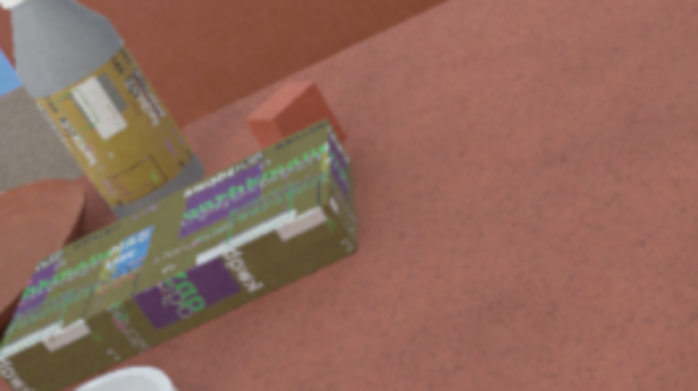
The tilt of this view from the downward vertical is 65 degrees.
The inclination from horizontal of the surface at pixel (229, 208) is 0 degrees.
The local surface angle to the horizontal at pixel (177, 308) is 90 degrees.
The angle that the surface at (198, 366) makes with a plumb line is 90 degrees.
